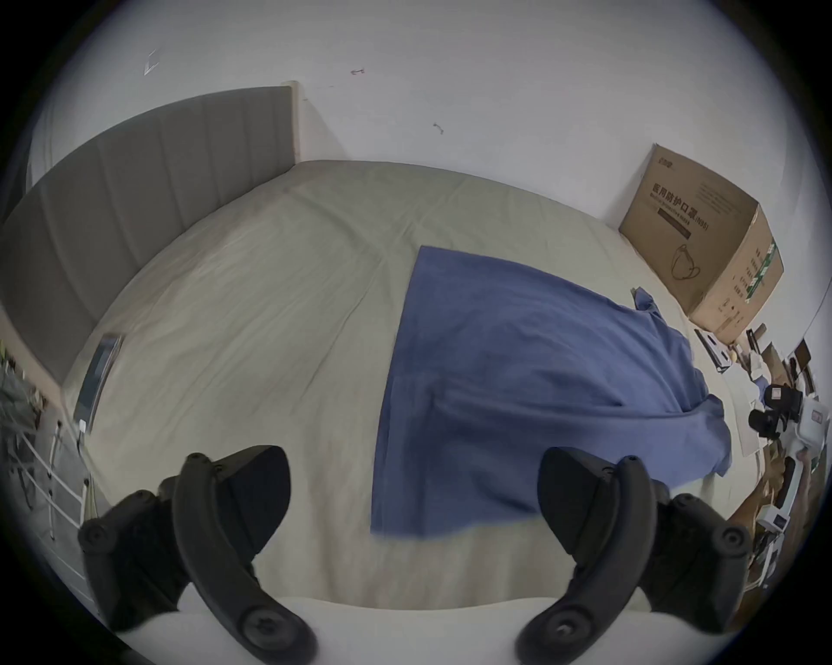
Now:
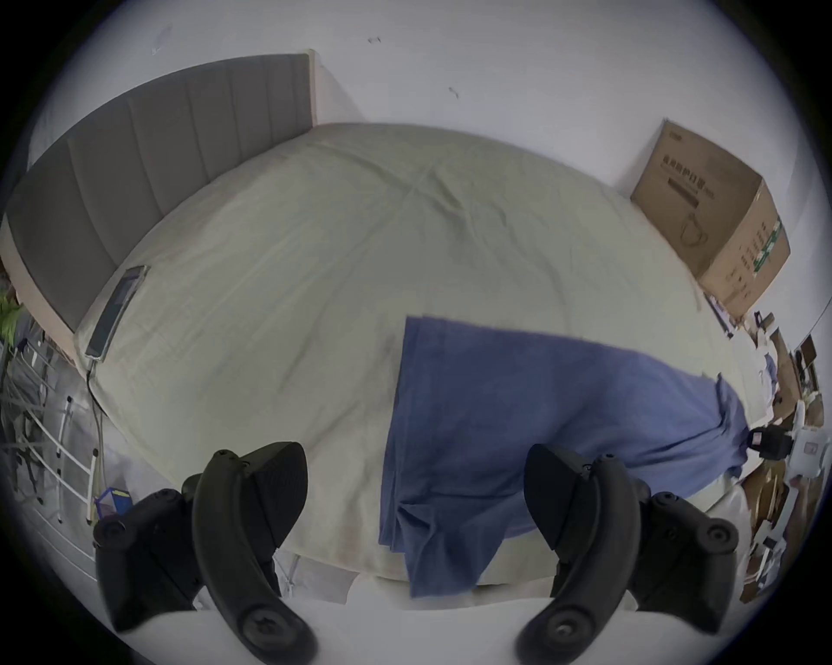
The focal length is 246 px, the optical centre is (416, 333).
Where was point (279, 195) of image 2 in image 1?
[246, 263]
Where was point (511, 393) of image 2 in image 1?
[463, 519]
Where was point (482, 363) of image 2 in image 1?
[435, 490]
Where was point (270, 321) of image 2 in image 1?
[232, 434]
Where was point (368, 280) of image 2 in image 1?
[324, 392]
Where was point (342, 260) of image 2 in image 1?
[299, 365]
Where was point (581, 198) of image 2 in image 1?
[567, 245]
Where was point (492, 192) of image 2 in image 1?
[470, 254]
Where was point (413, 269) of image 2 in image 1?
[371, 377]
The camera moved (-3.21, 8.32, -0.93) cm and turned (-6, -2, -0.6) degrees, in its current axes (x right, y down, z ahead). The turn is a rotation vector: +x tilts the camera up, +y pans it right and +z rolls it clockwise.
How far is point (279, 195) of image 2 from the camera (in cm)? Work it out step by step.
In image 1: (246, 263)
Lens distortion: too large to triangulate
Estimated depth ~ 33.0 cm
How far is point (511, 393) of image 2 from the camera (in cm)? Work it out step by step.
In image 1: (463, 519)
Lens distortion: too large to triangulate
Estimated depth ~ 17.7 cm
